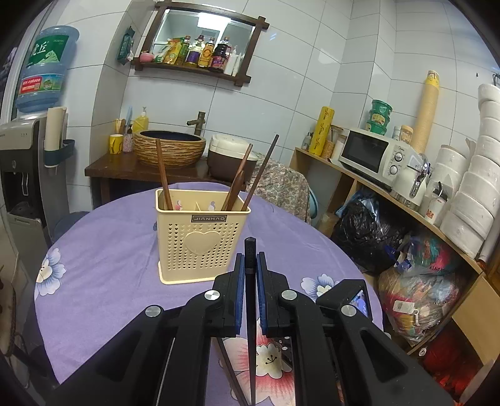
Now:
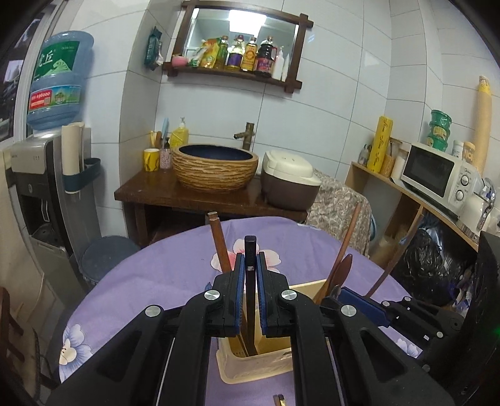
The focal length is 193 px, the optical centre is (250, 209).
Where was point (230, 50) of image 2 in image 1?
[190, 48]
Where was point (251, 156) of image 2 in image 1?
[200, 139]
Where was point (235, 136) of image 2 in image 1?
[188, 123]
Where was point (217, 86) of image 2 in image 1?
[176, 80]
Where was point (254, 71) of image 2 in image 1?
[209, 67]
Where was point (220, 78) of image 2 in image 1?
[179, 73]
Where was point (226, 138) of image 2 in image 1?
[180, 125]
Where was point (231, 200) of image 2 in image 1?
[180, 174]
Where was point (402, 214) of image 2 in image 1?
[343, 193]
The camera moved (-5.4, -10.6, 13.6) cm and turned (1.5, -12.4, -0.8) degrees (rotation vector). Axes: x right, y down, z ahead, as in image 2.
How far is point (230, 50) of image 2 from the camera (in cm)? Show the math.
In image 1: (190, 48)
Lens distortion: too large to triangulate
Estimated depth ≈ 73.8 cm
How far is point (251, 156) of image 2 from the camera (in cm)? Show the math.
In image 1: (200, 139)
Lens distortion: too large to triangulate
Estimated depth ≈ 87.7 cm
